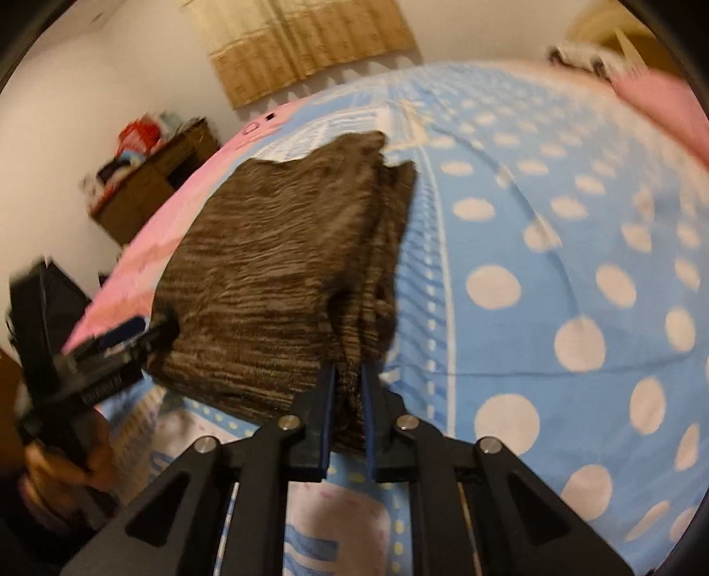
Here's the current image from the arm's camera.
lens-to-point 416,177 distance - 224 mm
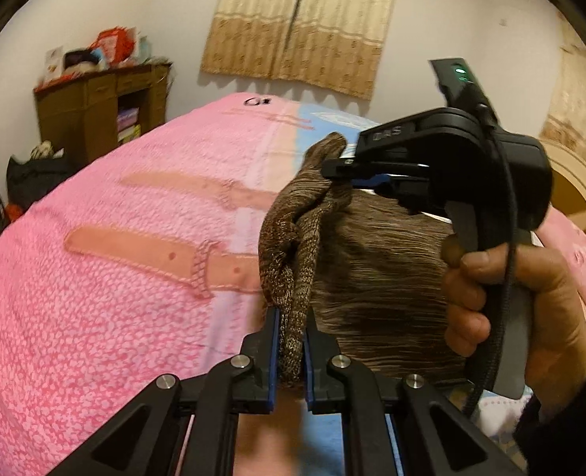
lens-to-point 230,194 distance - 266 mm
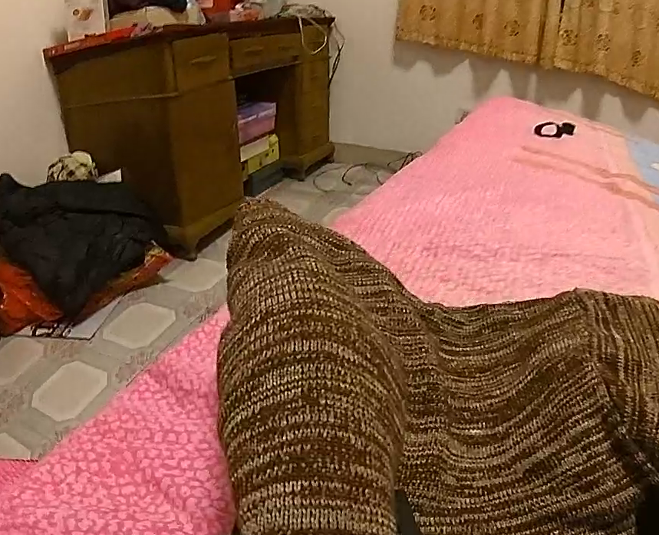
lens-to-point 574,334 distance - 160 mm
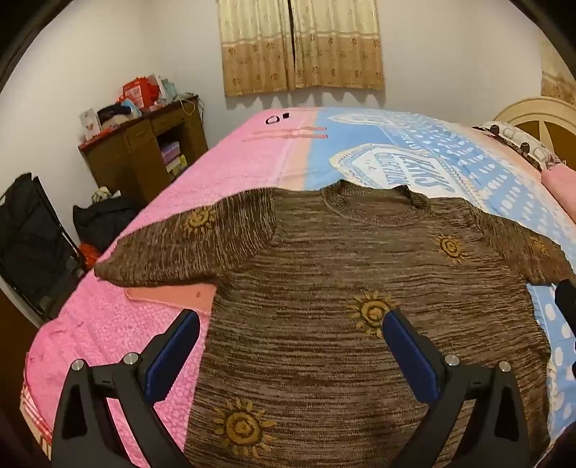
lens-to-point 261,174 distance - 412 mm
